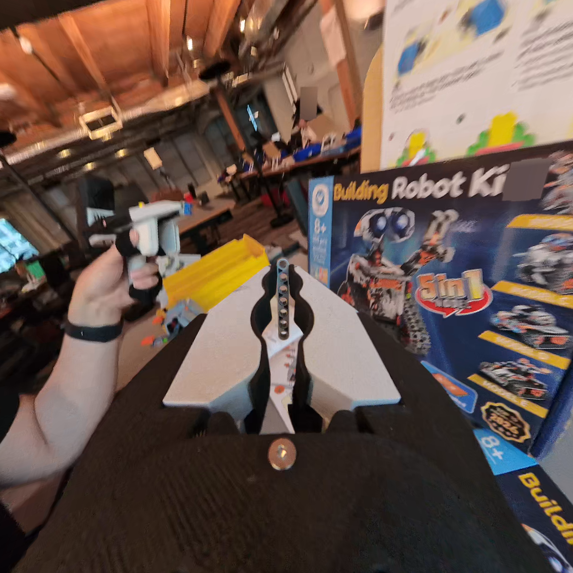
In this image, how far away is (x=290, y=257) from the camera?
72.9 centimetres

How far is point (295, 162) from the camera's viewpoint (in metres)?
2.88

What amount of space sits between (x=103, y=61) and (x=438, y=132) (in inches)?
267.93

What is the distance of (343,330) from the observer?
8.6 centimetres

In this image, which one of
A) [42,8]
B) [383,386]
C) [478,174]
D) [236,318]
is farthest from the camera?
[42,8]

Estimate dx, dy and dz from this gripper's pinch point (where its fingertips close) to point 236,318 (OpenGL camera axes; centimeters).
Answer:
(-1.8, -2.5, 6.1)

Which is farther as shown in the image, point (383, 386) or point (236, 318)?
point (236, 318)

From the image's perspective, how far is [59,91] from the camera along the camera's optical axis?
466.2 cm

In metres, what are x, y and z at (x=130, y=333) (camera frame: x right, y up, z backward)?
(-0.480, -0.144, -0.740)

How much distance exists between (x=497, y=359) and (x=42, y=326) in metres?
4.34

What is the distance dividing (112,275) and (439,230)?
0.39 meters

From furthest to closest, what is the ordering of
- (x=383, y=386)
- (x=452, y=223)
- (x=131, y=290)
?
(x=131, y=290)
(x=452, y=223)
(x=383, y=386)

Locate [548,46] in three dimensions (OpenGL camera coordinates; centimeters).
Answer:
(20.1, 18.4, -18.4)

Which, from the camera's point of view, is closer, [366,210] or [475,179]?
[475,179]

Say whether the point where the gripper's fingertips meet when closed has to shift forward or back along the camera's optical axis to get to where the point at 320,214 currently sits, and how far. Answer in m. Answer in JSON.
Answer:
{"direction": "forward", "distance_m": 0.209}

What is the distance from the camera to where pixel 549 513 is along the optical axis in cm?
17.4

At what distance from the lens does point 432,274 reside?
8.85 inches

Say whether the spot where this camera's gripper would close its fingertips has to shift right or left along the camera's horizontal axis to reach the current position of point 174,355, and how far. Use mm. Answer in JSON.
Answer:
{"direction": "left", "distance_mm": 35}

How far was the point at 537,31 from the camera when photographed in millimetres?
187

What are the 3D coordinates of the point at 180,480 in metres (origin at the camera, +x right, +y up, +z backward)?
(-0.021, -0.037, -0.046)

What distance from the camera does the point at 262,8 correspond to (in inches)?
147.69

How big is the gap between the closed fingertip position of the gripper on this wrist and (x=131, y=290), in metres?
0.29

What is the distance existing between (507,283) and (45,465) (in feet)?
1.83

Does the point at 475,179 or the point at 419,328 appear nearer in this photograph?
the point at 475,179

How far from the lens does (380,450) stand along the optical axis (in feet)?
0.17

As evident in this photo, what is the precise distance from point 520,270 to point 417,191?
0.10m

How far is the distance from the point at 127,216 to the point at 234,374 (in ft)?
1.03
